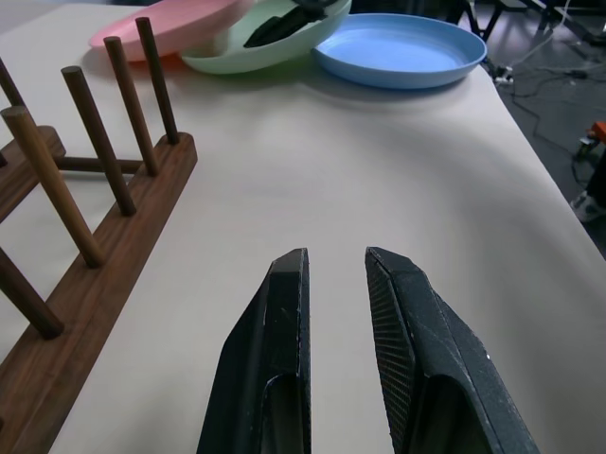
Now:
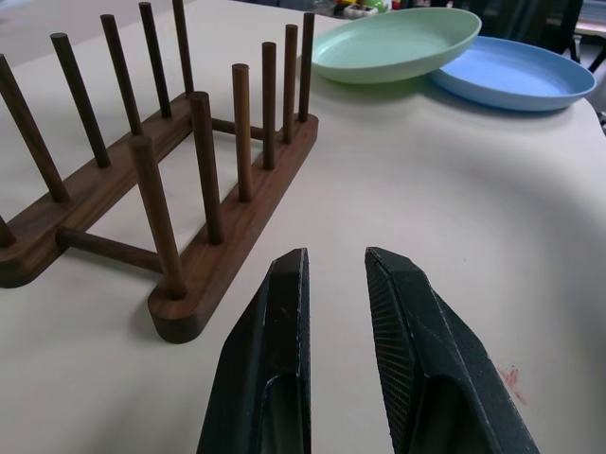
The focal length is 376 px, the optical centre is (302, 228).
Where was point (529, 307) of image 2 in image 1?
hidden
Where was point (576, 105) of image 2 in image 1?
[472, 74]
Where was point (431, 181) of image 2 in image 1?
[329, 185]
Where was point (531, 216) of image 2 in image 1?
[438, 207]
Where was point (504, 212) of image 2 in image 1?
[409, 208]
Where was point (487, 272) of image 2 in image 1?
hidden
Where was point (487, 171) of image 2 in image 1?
[389, 162]
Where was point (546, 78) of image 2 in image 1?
[441, 49]
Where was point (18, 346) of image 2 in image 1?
out of view
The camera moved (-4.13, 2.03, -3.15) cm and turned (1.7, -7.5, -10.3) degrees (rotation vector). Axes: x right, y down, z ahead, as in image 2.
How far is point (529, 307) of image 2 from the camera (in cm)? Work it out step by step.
In image 1: hidden, so can't triangulate
Depth by eye ≈ 20.1 cm
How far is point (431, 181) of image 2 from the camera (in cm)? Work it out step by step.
In image 1: (329, 185)
Lens distortion: small
Without the rotation = (329, 185) rotated by (-1.7, 7.5, 10.3) degrees = (385, 206)
Parallax in x = 385 − 431 = -46 px
Pixels from centre = 385 − 302 = 83 px
Depth = (focal length × move right − pixels from centre × move ahead) ÷ parallax = (376 × (-4.13) − 83 × (-3.15)) ÷ (-46) = (-1552.88 − (-261.45)) ÷ (-46) = -1291.43 ÷ (-46) = 28.1 cm
